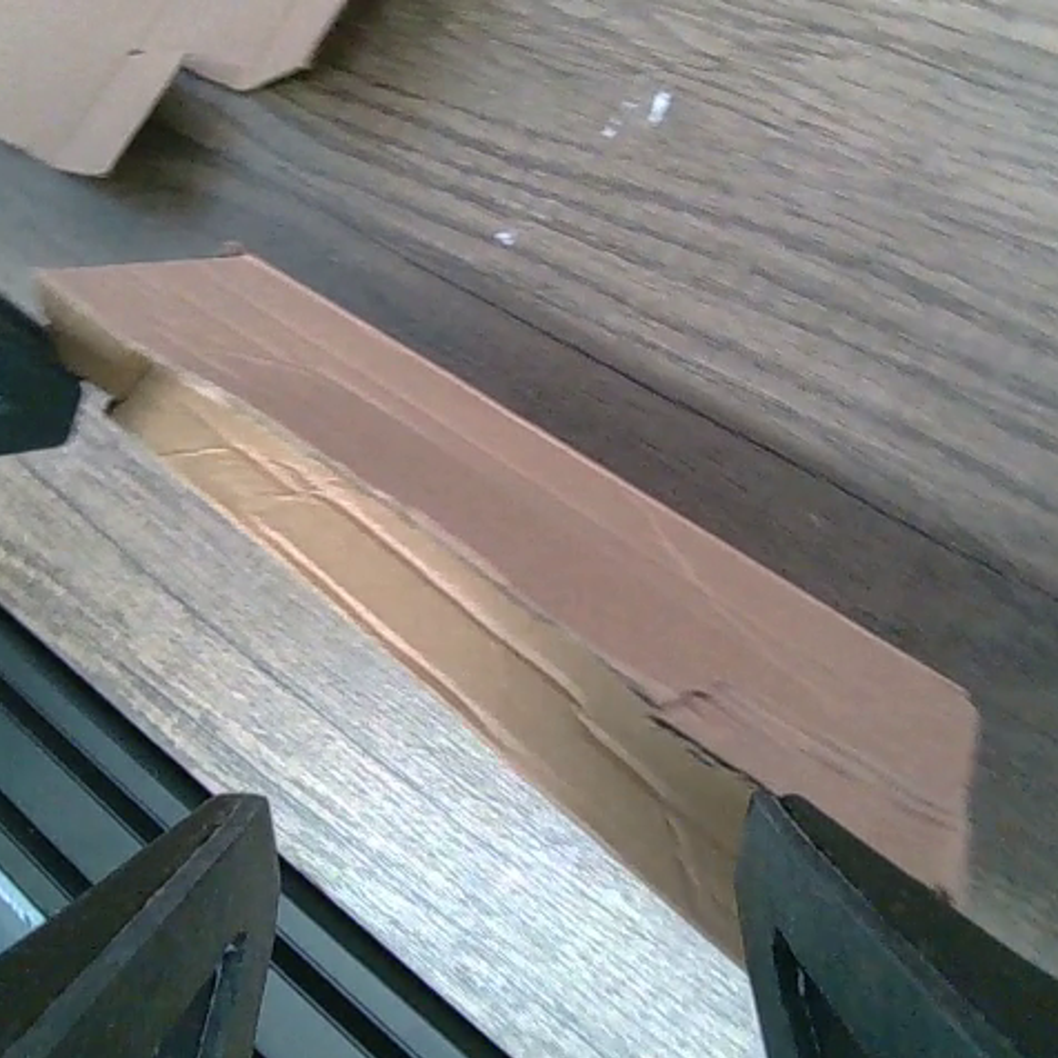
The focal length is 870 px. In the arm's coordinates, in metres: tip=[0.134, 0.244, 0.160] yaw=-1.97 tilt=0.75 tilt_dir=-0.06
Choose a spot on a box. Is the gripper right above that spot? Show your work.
Box: at (654, 676)
Where the gripper would land: (600, 819)
Error right in the picture ≈ 0.013 m
Error up in the picture ≈ 0.020 m
Picture right, in the arm's axes = (cos(yaw), sin(yaw)) = (cos(-1.97), sin(-1.97)) = (-0.389, -0.921)
Picture up, in the arm's axes = (-sin(yaw), cos(yaw)) = (0.921, -0.389)
Move = error right × picture right + error up × picture up = 0.013 × (-0.389, -0.921) + 0.020 × (0.921, -0.389) = (0.013, -0.020) m
Target = tip + move = (0.134, 0.244) + (0.013, -0.020) = (0.147, 0.224) m
Distance to move = √(0.013² + (-0.020)²) = 0.024 m
Lined up (within 0.02 m)? 0.024 ≥ 0.02, so no
